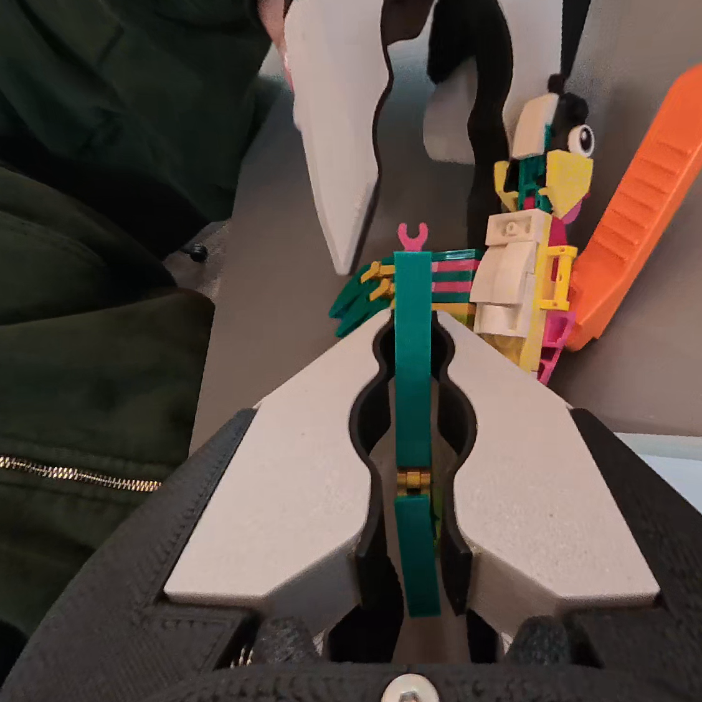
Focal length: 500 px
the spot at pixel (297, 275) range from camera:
0.262 metres.
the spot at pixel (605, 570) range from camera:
0.062 metres.
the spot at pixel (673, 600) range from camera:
0.058 metres.
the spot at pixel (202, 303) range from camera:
0.352 metres.
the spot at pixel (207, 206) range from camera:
0.382 metres.
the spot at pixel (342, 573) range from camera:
0.070 metres.
